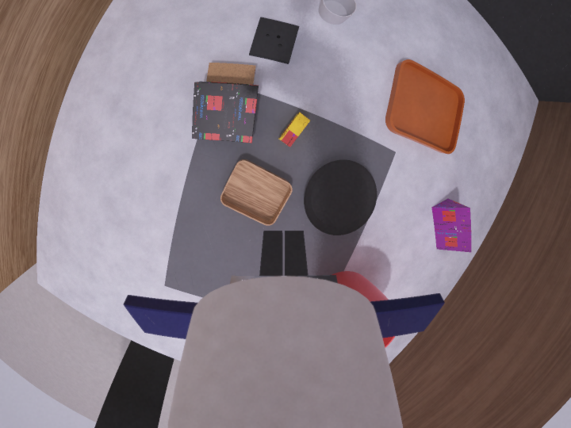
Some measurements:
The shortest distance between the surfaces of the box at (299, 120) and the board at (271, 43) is 8.8 centimeters.
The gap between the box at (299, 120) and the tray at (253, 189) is 5.2 centimeters.
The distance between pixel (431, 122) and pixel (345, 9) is 27.7 centimeters.
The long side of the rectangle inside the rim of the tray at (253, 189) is 9.7 centimeters.
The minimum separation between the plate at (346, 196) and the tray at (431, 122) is 8.9 centimeters.
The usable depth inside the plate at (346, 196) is 0.8 centimeters.
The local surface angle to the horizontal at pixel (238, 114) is 14 degrees.
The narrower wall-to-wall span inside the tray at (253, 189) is 7.8 centimeters.
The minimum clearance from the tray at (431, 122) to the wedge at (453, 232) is 10.5 centimeters.
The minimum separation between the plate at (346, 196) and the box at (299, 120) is 6.2 centimeters.
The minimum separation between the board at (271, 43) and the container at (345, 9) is 4.9 centimeters.
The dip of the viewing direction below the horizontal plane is 71 degrees.
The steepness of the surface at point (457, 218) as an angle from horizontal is 55 degrees.
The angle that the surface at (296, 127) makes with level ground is 0 degrees.
